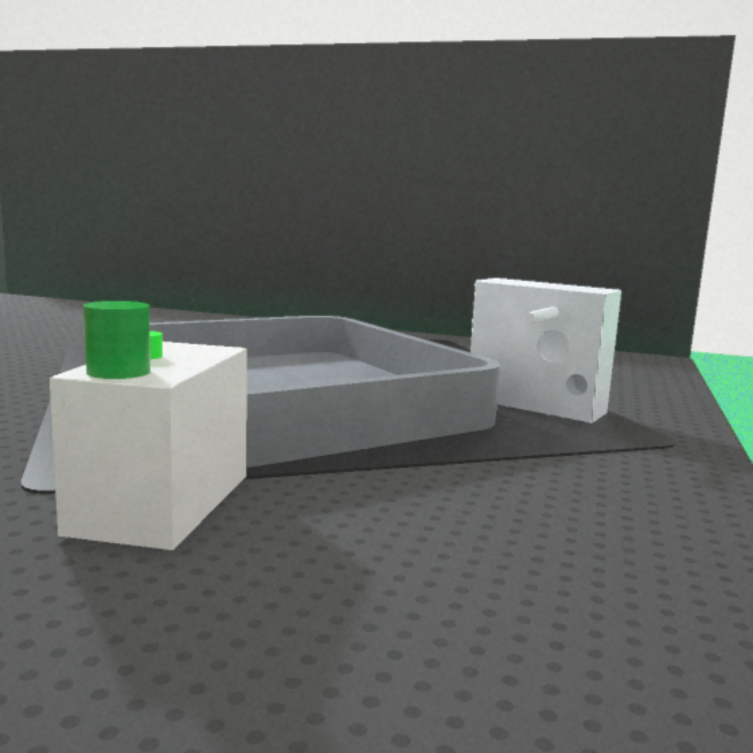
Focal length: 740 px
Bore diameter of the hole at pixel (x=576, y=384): 0.017 metres
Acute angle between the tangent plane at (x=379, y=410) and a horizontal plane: 90°
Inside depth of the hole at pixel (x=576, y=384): 0.017 metres
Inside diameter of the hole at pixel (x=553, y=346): 0.025 metres
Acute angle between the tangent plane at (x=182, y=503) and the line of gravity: 0°
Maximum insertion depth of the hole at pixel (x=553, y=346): 0.005 metres
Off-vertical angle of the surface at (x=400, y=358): 0°
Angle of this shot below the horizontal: 13°
